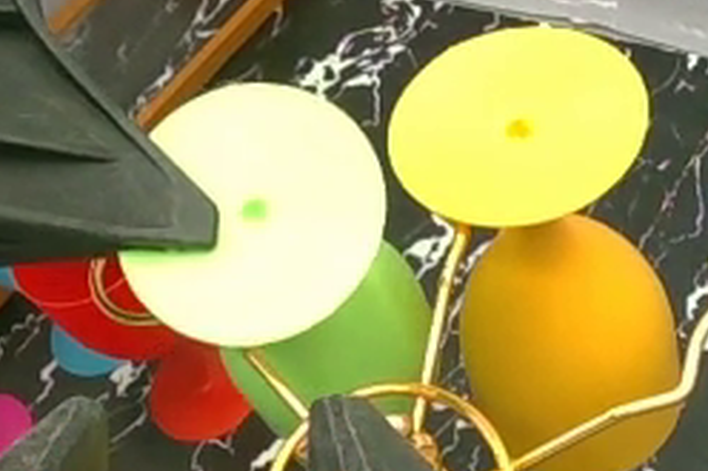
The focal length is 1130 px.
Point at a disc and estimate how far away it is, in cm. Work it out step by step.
Position in the image: (523, 124)
Opposite edges: (388, 140), (647, 114)
Size in pixels = √((647 − 388)² + (140 − 114)²) = 260 px
Actual size ≈ 7.4 cm
Distance from the camera = focal length × actual size / size in pixels = 1130 × 7.4 / 260 = 32.2 cm
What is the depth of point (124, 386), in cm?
71.0
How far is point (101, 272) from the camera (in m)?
0.55
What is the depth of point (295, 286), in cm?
29.6
